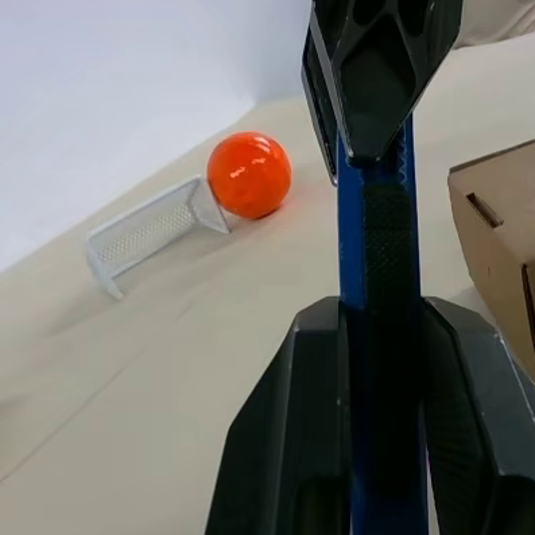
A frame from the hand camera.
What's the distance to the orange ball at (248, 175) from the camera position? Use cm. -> About 42 centimetres
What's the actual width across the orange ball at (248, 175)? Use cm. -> About 7 centimetres
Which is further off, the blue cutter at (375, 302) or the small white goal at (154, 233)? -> The small white goal
